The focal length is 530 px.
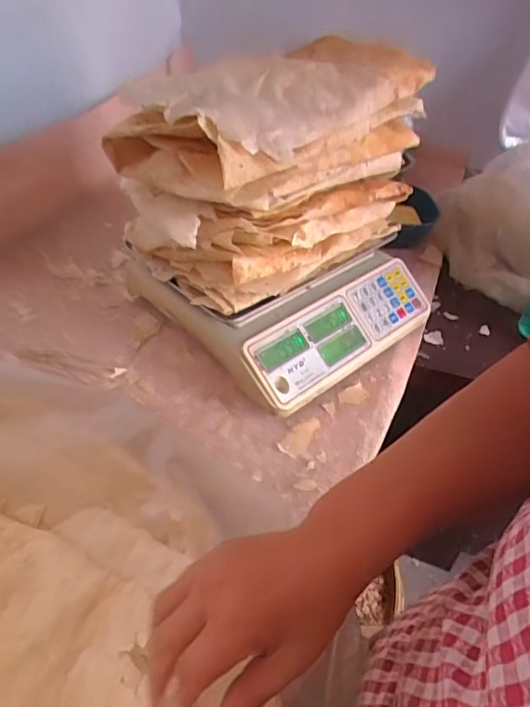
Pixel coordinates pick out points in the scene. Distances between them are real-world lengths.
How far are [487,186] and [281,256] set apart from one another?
0.491 metres

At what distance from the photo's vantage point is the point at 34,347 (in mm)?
733

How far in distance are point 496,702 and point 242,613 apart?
0.126 m

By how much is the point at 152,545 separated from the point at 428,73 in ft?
1.929

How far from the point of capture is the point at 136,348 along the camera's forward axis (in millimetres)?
746

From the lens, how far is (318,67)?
23.59 inches

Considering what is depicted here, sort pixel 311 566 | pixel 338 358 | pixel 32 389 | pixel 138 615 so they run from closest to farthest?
pixel 311 566 → pixel 138 615 → pixel 32 389 → pixel 338 358

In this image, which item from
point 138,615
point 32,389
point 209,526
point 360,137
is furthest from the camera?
point 360,137

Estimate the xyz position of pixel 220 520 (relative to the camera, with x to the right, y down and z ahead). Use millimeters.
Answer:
(-37, 142, 451)

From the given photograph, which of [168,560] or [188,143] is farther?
[188,143]

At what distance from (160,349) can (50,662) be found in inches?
16.98

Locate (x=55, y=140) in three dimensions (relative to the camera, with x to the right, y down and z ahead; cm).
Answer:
(-36.1, -36.7, 91.6)

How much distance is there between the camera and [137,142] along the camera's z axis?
0.577m

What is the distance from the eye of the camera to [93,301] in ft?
2.668

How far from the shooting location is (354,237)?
0.708 meters

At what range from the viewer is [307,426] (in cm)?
64.7

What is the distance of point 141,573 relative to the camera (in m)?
0.408

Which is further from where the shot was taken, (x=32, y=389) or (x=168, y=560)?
(x=32, y=389)

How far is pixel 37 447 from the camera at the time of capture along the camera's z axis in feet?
1.688

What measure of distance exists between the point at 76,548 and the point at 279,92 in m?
0.482

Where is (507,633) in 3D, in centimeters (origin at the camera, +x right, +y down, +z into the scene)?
(10.3, 12.0, 22.7)

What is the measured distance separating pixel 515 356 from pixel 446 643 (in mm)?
183

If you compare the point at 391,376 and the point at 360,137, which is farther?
the point at 391,376
